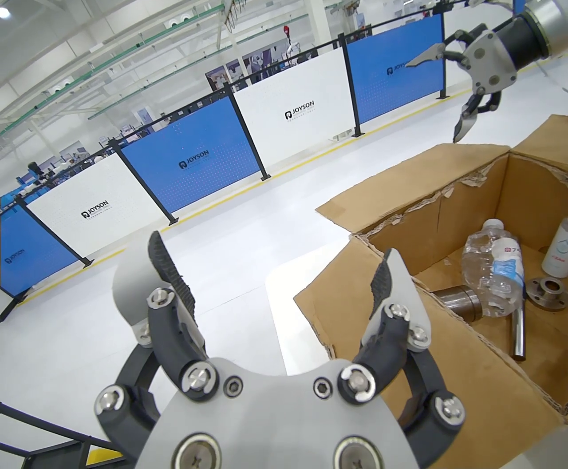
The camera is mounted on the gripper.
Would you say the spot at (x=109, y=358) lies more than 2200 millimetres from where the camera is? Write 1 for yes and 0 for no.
0

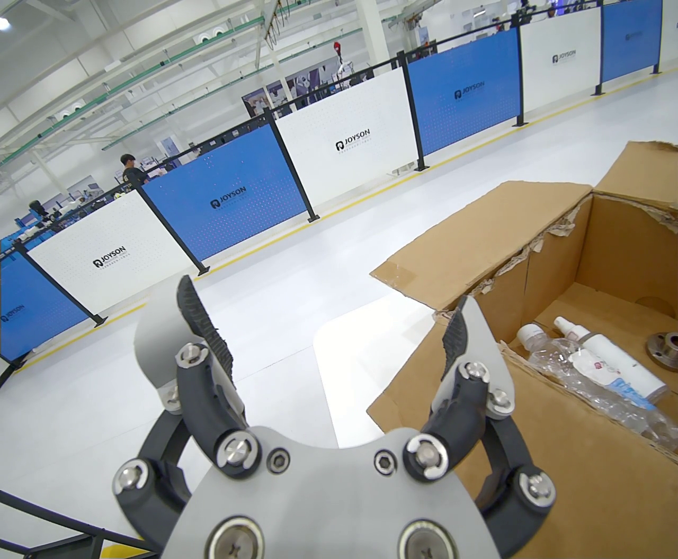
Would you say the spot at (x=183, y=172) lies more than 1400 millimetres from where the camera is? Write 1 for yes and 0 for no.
1

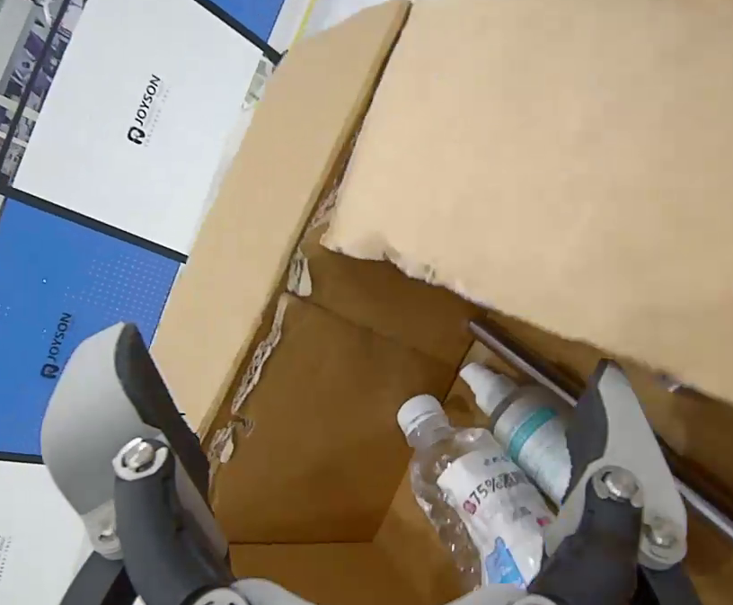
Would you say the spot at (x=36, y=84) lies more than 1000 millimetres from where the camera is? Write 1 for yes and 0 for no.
1

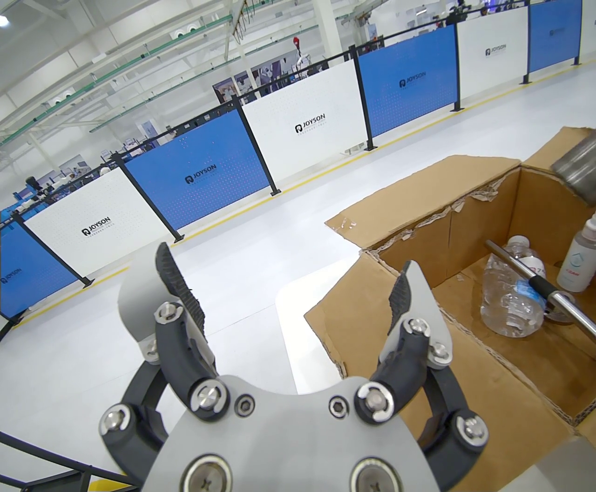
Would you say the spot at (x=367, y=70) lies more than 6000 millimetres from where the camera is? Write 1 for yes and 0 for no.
0

